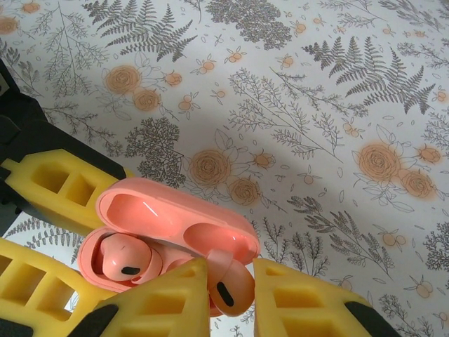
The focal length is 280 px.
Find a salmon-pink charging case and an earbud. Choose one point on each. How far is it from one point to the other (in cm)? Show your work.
Salmon-pink charging case: pixel (183, 227), depth ≈ 9.6 cm
Earbud: pixel (231, 284), depth ≈ 8.5 cm
Difference in the image plane ≈ 2.3 cm
Depth difference = 9.6 - 8.5 = 1.1 cm
Distance = √(difference in the image plane² + depth difference²) = √(2.3² + 1.1²) = 2.5 cm
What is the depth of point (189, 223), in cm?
9.5
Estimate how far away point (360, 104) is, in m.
0.305
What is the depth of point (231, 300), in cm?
8.5
